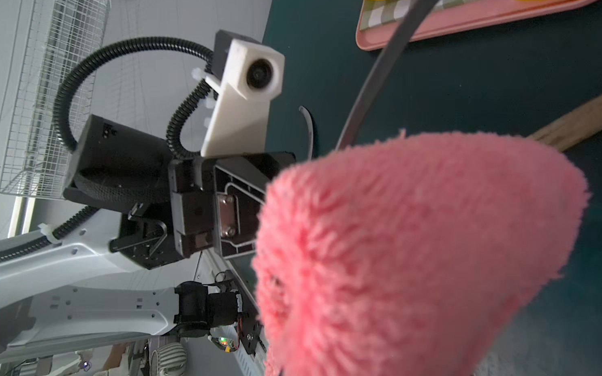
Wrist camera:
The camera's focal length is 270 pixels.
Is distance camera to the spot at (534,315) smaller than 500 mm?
Yes.

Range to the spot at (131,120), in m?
0.687 m.

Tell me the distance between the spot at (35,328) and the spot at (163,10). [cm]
63.0 cm.

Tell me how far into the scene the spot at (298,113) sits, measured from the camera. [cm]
55.0 cm.

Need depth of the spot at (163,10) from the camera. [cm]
66.4 cm.

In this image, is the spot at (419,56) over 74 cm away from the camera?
No.

